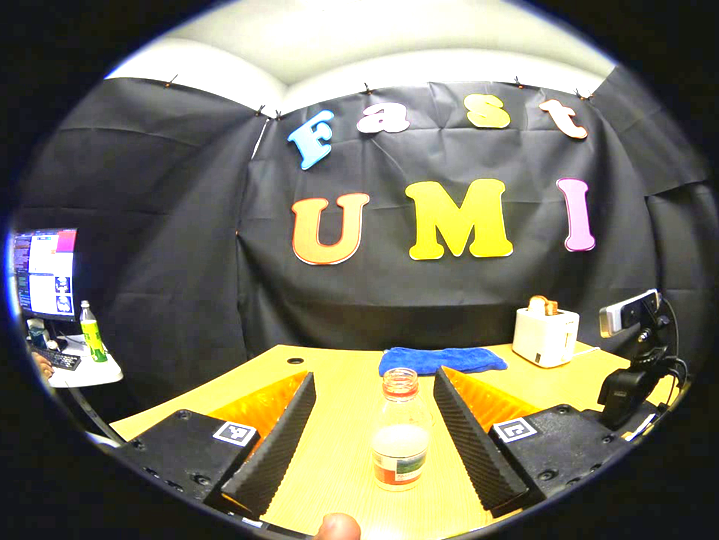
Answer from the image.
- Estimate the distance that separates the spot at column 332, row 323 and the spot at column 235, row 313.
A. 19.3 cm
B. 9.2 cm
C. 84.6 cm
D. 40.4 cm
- D
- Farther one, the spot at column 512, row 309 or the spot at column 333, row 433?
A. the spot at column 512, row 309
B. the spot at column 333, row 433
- A
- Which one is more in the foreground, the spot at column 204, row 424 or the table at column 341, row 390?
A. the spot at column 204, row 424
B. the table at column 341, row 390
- A
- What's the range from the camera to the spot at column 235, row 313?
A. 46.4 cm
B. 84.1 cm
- B
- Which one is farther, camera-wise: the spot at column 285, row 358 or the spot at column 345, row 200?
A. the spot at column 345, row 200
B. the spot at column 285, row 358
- A
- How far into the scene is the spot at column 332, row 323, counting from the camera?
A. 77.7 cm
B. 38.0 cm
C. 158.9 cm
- A
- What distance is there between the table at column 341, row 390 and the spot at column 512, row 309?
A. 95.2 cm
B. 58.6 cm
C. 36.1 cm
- B
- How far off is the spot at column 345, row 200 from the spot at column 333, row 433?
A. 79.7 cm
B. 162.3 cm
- A
